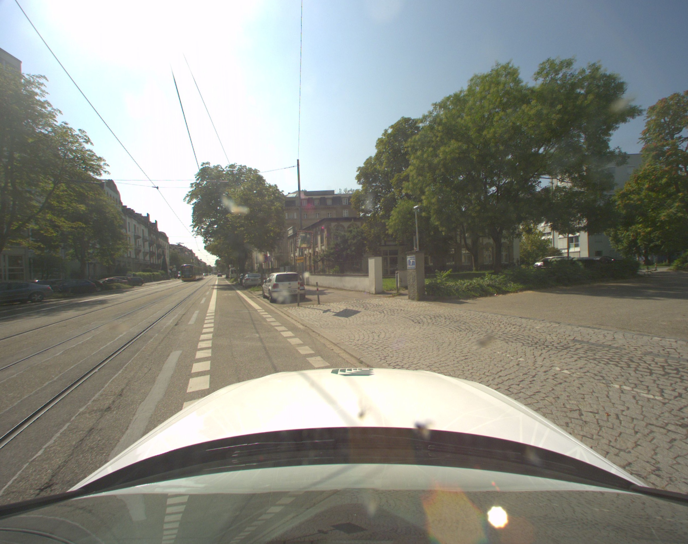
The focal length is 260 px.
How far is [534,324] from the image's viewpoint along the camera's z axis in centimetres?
575

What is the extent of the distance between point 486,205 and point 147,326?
15739 millimetres

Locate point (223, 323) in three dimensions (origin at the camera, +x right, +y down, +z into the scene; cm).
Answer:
(-359, 151, 736)

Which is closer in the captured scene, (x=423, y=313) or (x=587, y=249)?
(x=423, y=313)

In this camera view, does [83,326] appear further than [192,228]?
No

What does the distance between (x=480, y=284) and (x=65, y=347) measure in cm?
1269

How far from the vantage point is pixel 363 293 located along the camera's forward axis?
13225 mm

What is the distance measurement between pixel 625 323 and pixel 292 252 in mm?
47803

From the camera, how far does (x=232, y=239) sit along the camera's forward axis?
35.3 metres

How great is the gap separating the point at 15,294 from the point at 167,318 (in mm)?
16913

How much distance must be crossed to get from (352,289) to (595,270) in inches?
571

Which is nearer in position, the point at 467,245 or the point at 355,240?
the point at 355,240

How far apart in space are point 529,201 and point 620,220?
15.9 ft

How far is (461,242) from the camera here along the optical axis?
33937 millimetres

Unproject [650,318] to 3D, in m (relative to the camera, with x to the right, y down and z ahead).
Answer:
(6.74, 1.06, 5.74)

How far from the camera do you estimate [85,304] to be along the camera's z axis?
15063 mm

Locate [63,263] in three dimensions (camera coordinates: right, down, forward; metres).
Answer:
(-36.30, -0.83, 32.76)

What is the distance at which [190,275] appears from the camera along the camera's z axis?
51889 mm

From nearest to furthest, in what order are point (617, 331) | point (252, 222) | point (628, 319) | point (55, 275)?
point (617, 331)
point (628, 319)
point (252, 222)
point (55, 275)

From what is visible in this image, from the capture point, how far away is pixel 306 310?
9.49 meters

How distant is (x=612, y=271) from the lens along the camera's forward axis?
1607 cm

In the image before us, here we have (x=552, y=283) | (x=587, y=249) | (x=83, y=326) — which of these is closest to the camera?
(x=83, y=326)

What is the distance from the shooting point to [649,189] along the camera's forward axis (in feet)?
68.2
